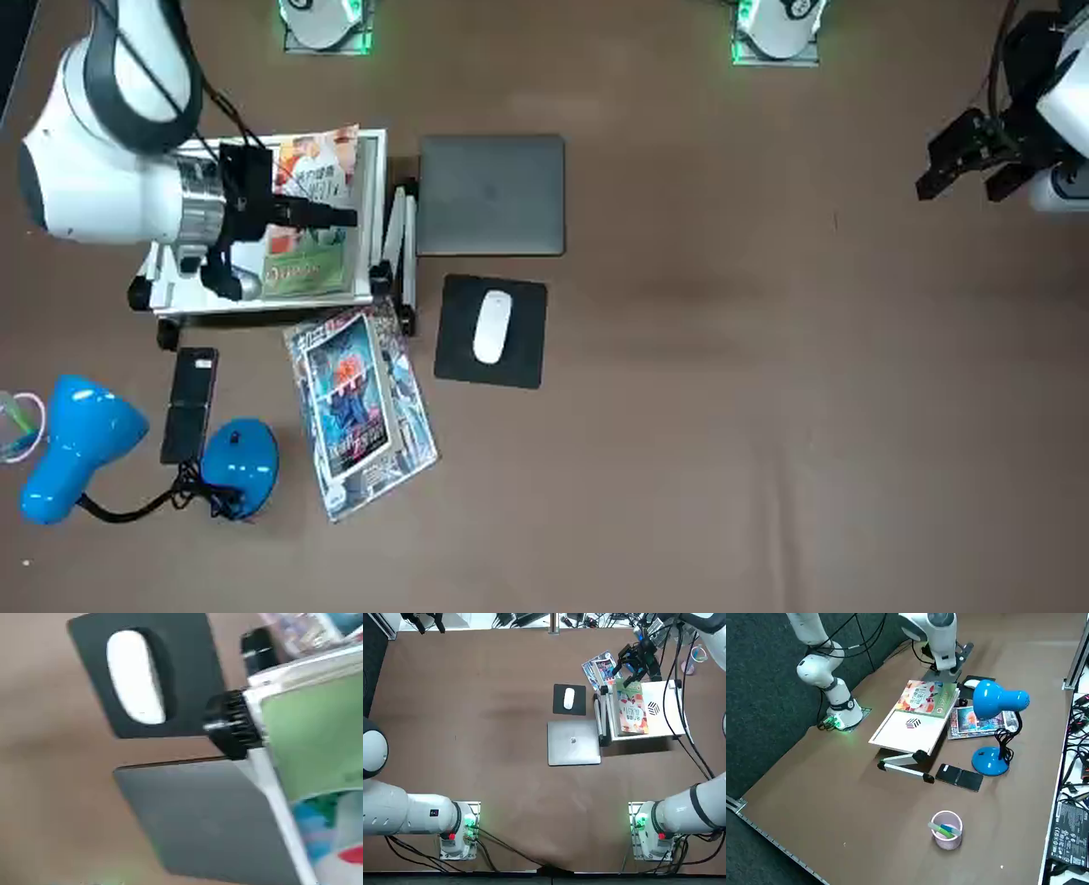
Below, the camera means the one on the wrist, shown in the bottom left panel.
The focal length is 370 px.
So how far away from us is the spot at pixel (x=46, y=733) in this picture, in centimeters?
The camera sees the spot at pixel (x=46, y=733) at a depth of 65.0 centimeters.
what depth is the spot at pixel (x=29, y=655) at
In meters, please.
The camera is separated from the spot at pixel (x=29, y=655) by 0.567 meters.
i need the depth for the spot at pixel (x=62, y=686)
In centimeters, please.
The spot at pixel (x=62, y=686) is at a depth of 55.9 centimeters.
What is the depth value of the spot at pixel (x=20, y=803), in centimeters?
From where the picture was taken, the spot at pixel (x=20, y=803) is about 86.4 centimeters away.
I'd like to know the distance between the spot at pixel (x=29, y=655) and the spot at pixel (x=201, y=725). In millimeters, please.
The Euclidean distance from the spot at pixel (x=29, y=655) to the spot at pixel (x=201, y=725) measures 291 millimeters.
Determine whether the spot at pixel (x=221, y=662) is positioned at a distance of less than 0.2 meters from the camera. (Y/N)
N
